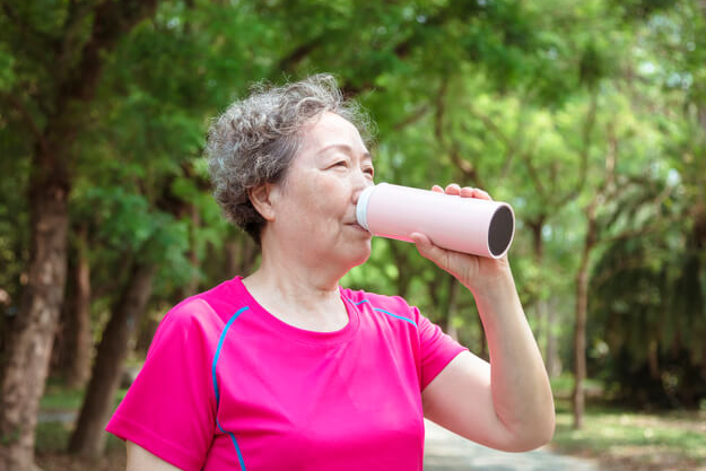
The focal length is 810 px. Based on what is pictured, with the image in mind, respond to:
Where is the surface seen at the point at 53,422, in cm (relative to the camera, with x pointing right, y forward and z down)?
(-604, 1630, 378)

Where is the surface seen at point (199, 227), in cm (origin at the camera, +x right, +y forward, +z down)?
(-242, 1272, -13)

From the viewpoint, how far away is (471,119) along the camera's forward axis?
62.4 feet

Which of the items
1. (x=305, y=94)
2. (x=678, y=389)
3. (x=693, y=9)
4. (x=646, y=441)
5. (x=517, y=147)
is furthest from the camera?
(x=678, y=389)

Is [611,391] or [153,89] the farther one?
[611,391]

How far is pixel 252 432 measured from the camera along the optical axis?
176cm

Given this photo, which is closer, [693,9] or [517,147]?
[693,9]

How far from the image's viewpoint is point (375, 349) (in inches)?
79.5

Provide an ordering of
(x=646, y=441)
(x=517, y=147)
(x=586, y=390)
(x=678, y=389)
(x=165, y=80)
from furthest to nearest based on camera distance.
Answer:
1. (x=586, y=390)
2. (x=678, y=389)
3. (x=517, y=147)
4. (x=646, y=441)
5. (x=165, y=80)

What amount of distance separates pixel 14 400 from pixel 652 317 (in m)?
16.8

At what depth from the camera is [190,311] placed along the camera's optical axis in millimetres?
1841

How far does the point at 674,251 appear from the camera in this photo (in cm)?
2032

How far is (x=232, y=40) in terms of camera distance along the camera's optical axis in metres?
8.51

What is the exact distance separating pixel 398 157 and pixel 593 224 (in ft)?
20.8

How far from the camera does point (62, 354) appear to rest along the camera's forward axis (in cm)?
3151

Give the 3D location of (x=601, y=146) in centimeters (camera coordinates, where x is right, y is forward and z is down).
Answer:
(529, 1723, -190)

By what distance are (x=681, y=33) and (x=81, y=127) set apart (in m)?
7.67

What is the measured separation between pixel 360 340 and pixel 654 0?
9.14m

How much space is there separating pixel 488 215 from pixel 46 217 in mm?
8240

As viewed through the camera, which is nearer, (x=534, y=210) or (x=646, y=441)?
(x=646, y=441)

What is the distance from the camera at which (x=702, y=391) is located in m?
22.3

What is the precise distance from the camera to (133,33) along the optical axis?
28.4ft

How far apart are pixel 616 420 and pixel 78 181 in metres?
15.4
